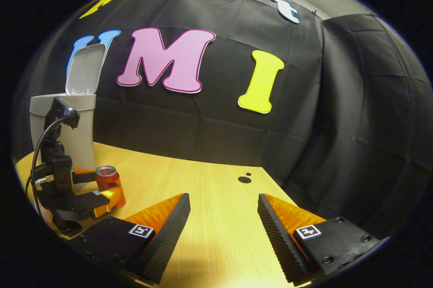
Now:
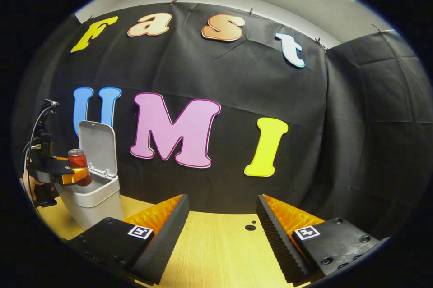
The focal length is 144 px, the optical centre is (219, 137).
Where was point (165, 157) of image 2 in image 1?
[152, 82]
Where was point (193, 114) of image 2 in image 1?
[187, 41]
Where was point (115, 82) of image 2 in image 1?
[116, 26]
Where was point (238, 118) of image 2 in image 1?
[233, 48]
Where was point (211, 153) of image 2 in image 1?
[202, 78]
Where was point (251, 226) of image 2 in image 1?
[246, 178]
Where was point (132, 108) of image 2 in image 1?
[127, 43]
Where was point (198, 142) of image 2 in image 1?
[190, 65]
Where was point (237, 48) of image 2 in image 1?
[235, 1]
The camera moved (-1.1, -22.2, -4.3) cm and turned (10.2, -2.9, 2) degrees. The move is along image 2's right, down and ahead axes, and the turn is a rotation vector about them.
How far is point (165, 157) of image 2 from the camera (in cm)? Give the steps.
Match in image 1: (152, 82)
Lens distortion: too large to triangulate
Depth by eye ≈ 54.6 cm
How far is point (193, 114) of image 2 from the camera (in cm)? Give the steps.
Match in image 1: (187, 41)
Lens distortion: too large to triangulate
Depth by eye ≈ 52.5 cm
